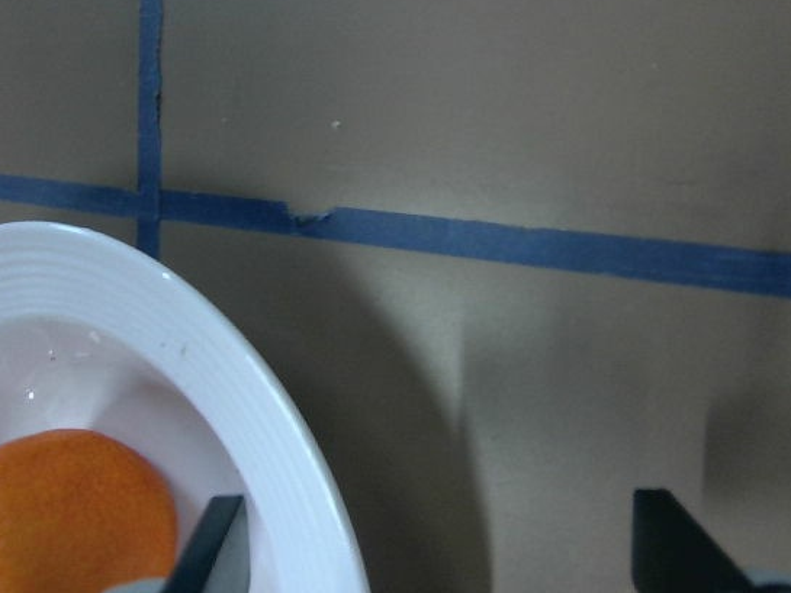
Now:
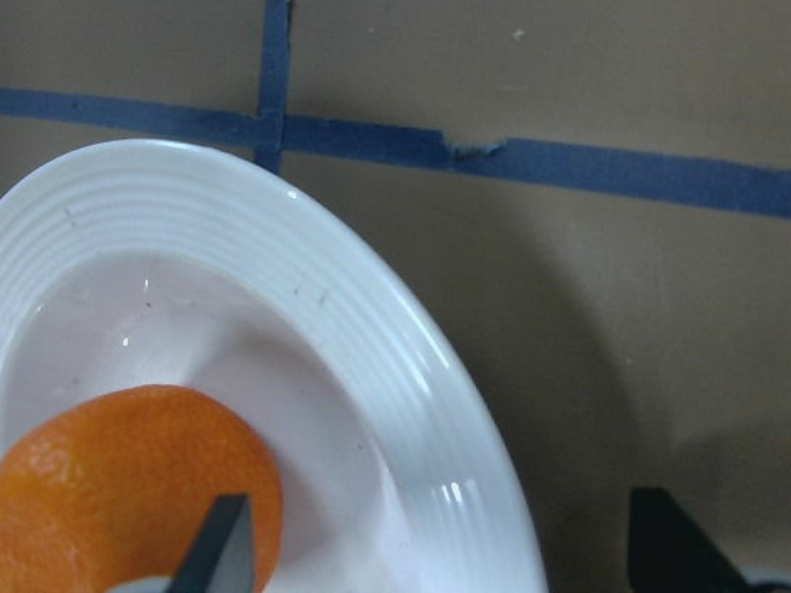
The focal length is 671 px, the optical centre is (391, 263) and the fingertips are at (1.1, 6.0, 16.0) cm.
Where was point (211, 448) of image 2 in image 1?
[104, 481]
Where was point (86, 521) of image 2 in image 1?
out of view
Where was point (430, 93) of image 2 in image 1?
[273, 171]
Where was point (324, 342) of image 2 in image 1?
[188, 387]
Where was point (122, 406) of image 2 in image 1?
[25, 450]
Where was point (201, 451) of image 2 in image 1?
[94, 484]
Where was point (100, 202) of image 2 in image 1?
[0, 275]
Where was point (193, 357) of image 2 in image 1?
[96, 402]
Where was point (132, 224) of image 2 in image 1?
[29, 292]
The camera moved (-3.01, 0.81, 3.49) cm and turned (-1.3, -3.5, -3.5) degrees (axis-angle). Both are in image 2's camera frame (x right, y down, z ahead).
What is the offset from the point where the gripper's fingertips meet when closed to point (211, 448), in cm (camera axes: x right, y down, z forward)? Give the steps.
In image 1: (104, 481)
Lens distortion: small
With the camera's turn undone = (104, 481) rotated by (1.3, 3.5, 3.5) degrees = (141, 443)
Shift in x = 141 - 211 = -70 px
Pixels from centre = 141 - 391 = -250 px
Depth = (focal length * move right - pixels from centre * move ahead) / shift = (671 * (-3.01) - (-250) * 3.49) / (-70) = (-2019.71 - (-872.5)) / (-70) = -1147.21 / (-70) = 16.4 cm
Right of the camera = (x - centre x) * depth / focal length = (211 - 391) * 16.4 / 671 = -4.4 cm
Down from the camera = (y - centre y) * depth / focal length = (448 - 263) * 16.4 / 671 = 4.5 cm
Offset = (right, down, depth) - fingertips = (-4.4, 4.5, 16.4) - (1.1, 6.0, 16.0) = (-5.5, -1.5, 0.4) cm
Is that point where the fingertips would close? no
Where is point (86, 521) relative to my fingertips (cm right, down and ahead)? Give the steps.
In image 1: out of view, so can't triangulate
Depth ~ 14.4 cm
Right of the camera = (x - centre x) * depth / focal length = (86 - 391) * 14.4 / 671 = -6.5 cm
Down from the camera = (y - centre y) * depth / focal length = (521 - 263) * 14.4 / 671 = 5.5 cm
Offset = (right, down, depth) - fingertips = (-6.5, 5.5, 14.4) - (1.1, 6.0, 16.0) = (-7.6, -0.5, -1.6) cm
Is that point where the fingertips would close? no
